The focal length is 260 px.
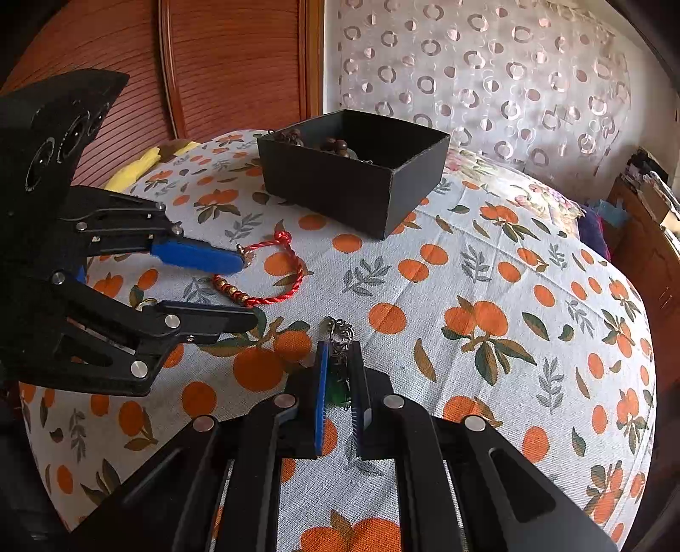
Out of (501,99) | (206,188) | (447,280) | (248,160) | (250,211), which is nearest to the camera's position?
(447,280)

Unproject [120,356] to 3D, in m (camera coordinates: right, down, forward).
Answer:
(-0.080, 0.026, 0.069)

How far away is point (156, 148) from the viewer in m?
0.435

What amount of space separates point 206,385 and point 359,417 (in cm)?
8.7

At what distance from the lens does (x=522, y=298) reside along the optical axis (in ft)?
0.498

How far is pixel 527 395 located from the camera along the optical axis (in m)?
0.109

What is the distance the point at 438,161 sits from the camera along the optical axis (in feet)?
0.664

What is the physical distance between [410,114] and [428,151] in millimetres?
2003

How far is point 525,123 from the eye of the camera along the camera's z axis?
1207mm

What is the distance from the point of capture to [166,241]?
12.4 centimetres

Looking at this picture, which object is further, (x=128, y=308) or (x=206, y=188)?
(x=206, y=188)

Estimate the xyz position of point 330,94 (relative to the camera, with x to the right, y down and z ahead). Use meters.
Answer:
(-0.074, -1.680, 1.847)

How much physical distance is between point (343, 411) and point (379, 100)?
7.363ft

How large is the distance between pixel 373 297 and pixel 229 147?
0.333 metres

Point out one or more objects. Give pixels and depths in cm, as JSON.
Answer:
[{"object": "green stone", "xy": [340, 374], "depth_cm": 11.1}, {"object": "cloth-covered table", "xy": [489, 276], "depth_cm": 16.4}, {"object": "yellow cloth", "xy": [140, 166], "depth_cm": 41.6}]

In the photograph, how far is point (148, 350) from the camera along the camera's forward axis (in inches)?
3.27

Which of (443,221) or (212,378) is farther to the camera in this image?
(443,221)

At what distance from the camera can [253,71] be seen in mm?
762
